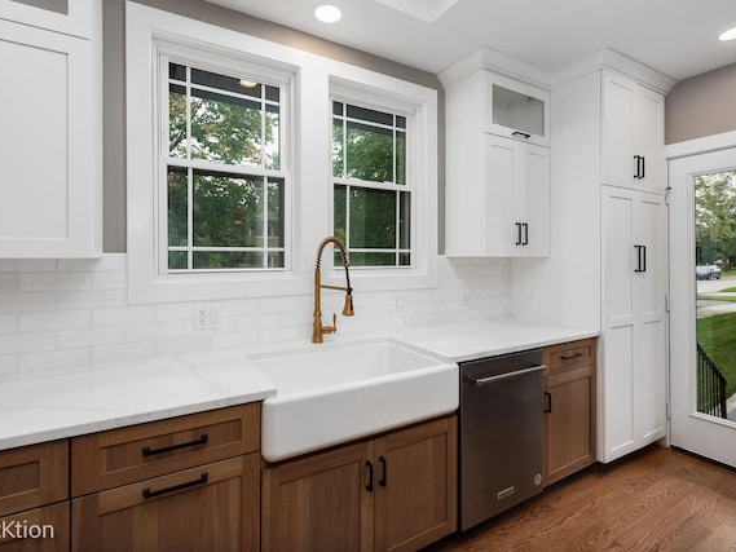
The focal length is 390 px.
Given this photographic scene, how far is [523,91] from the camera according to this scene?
2.63m

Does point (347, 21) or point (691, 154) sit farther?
point (691, 154)

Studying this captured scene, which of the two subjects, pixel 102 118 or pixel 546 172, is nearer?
pixel 102 118

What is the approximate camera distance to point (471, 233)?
254 cm

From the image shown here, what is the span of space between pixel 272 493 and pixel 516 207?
2.18 meters

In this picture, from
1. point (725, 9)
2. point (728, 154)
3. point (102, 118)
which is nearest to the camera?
point (102, 118)

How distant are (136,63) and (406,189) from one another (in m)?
1.65

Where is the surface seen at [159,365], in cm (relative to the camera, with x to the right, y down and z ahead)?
(-91, 39, 167)

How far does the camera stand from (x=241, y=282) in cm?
198

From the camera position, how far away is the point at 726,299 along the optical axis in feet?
8.90

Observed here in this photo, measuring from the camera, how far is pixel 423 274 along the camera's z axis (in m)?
2.62

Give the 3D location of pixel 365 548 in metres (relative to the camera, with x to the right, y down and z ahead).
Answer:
(-0.01, 1.12, 1.59)

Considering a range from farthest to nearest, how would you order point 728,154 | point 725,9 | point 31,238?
point 728,154 > point 725,9 > point 31,238

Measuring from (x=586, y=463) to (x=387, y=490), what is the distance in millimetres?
1555

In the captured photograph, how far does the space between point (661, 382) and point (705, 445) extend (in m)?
0.46

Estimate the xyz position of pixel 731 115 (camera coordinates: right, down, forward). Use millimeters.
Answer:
(2346, -1039, 2598)

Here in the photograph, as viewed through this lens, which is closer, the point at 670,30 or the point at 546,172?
the point at 670,30

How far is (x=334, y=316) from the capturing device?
2166mm

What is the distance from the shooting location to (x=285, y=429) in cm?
136

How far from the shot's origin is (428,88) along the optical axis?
263 centimetres

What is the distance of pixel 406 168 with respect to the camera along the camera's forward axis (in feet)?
8.81

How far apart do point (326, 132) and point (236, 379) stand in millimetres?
1450

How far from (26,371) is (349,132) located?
2049 millimetres
